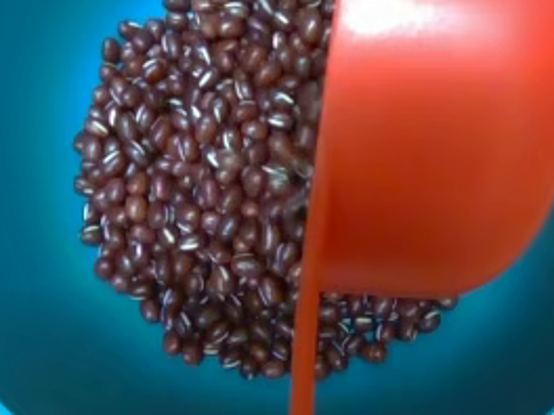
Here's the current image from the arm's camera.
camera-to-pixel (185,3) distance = 8.0 inches
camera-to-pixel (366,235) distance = 4.1 inches
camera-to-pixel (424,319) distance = 7.1 inches
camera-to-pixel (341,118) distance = 3.9 inches
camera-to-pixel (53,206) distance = 7.4 inches
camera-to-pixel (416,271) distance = 4.3 inches
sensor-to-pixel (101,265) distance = 7.4 inches
